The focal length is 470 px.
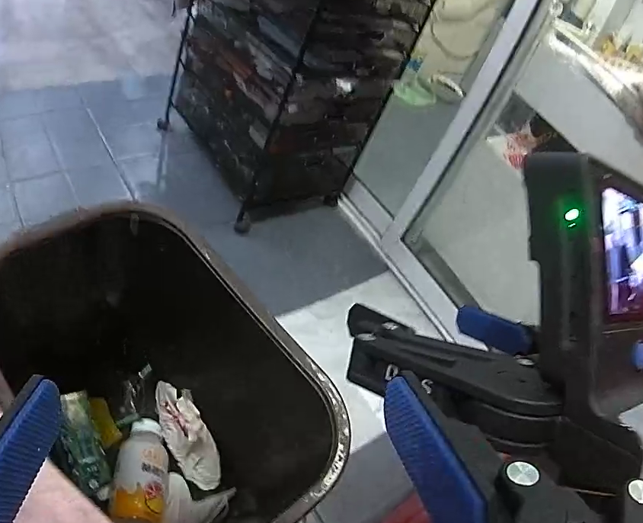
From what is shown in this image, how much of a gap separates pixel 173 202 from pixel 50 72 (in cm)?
102.1

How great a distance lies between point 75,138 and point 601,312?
4.516 feet

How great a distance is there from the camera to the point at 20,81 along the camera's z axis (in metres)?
1.452

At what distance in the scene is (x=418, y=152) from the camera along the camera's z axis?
1.836 metres

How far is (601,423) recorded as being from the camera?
0.119m

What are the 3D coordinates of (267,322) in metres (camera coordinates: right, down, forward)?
(-0.042, 0.049, 0.371)

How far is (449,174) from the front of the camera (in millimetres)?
1138

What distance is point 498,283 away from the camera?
1.156 m

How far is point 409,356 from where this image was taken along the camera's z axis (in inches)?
6.69

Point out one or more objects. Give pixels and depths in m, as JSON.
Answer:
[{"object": "rounded brown bin", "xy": [322, 390], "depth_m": 0.350}]

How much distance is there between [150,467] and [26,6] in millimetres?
2625

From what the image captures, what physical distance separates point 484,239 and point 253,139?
0.633 meters

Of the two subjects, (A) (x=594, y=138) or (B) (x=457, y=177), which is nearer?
(A) (x=594, y=138)

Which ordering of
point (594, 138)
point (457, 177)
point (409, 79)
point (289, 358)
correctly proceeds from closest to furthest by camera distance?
point (289, 358) < point (594, 138) < point (457, 177) < point (409, 79)

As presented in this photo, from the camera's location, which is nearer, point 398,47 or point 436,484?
point 436,484

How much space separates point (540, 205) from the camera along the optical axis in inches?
6.01

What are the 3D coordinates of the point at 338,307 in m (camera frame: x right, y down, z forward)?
(0.043, 0.112, 1.146)

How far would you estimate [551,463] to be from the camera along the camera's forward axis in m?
0.131
